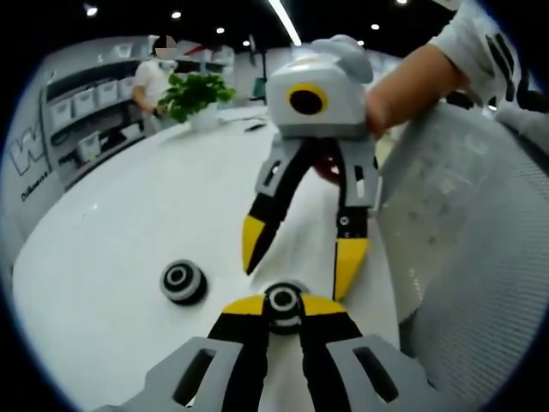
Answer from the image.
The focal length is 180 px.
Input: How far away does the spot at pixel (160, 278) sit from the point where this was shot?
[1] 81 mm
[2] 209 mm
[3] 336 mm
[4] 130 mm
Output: 4
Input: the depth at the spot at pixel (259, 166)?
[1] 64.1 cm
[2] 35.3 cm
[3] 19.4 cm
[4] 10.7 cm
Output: 2
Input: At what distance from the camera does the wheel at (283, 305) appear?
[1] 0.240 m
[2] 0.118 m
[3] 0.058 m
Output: 2
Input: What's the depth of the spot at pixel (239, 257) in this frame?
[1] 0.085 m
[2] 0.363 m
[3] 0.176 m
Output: 3
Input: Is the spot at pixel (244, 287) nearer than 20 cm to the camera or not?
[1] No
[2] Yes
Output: 2
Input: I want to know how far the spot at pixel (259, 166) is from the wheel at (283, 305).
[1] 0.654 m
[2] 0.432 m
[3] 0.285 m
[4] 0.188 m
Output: 3
